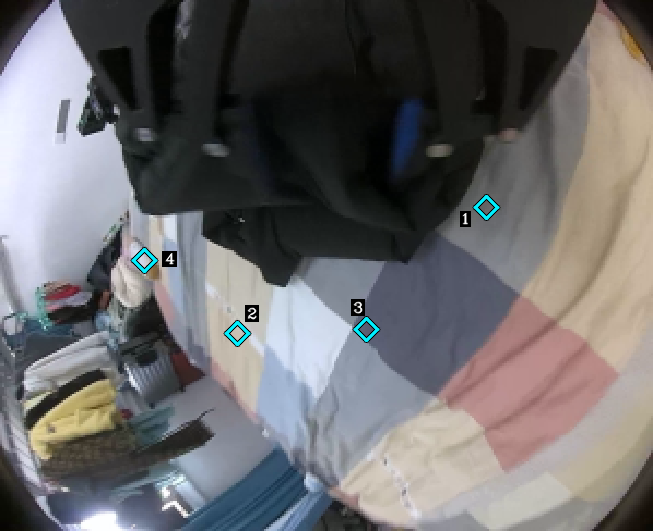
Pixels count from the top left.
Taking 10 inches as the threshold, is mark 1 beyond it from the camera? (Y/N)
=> N
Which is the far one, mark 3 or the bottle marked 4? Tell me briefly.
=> The bottle marked 4, it's more distant.
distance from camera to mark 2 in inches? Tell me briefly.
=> I'd estimate 21.2 inches.
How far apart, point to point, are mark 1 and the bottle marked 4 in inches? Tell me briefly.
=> Approximately 41.1 inches.
